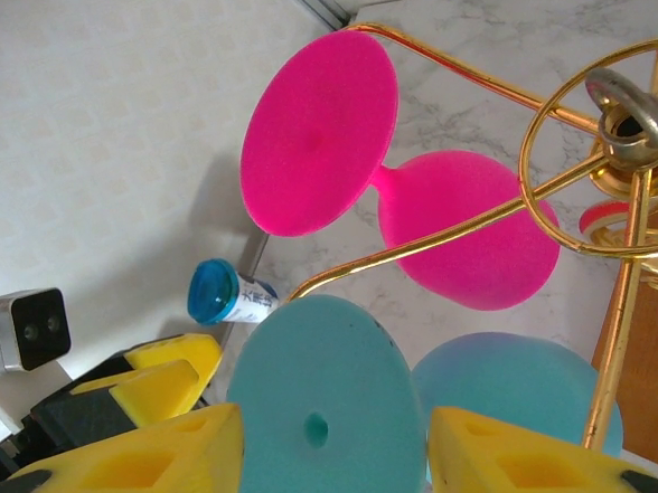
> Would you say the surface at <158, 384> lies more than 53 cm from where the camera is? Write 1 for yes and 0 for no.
0
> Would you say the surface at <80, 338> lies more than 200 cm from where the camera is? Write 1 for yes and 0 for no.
0
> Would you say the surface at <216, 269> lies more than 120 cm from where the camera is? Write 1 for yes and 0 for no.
0
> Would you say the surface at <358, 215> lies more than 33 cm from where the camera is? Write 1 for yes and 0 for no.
1
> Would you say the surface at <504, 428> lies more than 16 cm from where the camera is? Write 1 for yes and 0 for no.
0
